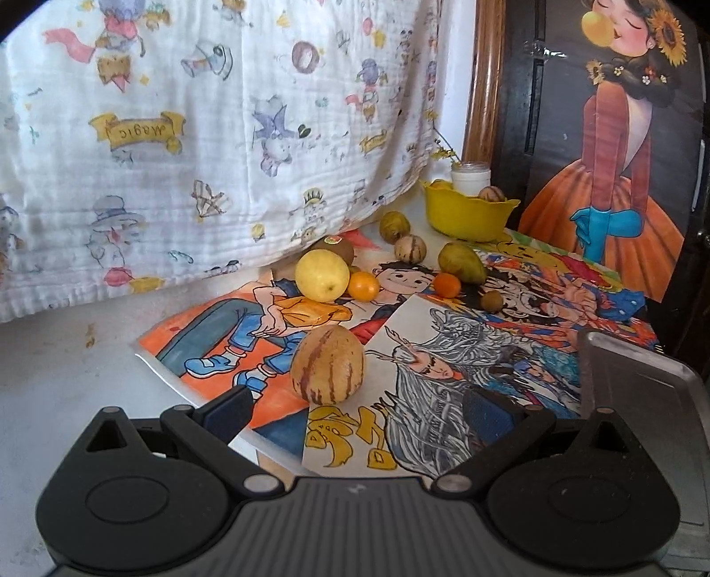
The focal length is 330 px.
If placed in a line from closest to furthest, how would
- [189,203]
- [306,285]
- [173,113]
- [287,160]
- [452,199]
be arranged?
[173,113] → [189,203] → [287,160] → [306,285] → [452,199]

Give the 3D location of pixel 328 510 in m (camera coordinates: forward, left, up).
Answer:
(0.052, 0.005, -0.037)

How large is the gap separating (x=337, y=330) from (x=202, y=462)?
14.7 centimetres

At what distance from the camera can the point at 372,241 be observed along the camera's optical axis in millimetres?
550

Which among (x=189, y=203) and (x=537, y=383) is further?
(x=537, y=383)

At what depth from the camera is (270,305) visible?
322 millimetres

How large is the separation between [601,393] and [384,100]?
429 millimetres

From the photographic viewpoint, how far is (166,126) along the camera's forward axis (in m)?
0.172

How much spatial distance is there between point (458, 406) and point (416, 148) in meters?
0.482

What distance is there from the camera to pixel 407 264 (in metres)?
0.483

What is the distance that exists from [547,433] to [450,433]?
0.414 feet

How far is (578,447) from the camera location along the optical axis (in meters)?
0.063

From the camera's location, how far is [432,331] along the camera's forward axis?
12.17 inches

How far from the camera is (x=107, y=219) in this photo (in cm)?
16.4

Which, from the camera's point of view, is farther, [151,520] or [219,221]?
[219,221]

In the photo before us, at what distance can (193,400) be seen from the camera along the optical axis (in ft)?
0.658

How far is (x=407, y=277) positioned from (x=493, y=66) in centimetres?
61.2

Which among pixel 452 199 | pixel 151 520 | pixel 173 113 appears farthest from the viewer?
pixel 452 199

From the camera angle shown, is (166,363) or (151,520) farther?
(166,363)

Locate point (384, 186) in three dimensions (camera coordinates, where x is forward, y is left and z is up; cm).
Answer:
(51.1, -4.2, 19.8)

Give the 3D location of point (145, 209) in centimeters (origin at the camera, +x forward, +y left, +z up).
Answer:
(18.6, 14.7, 6.8)

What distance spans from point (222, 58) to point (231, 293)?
0.752ft

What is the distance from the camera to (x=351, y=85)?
12.20 inches
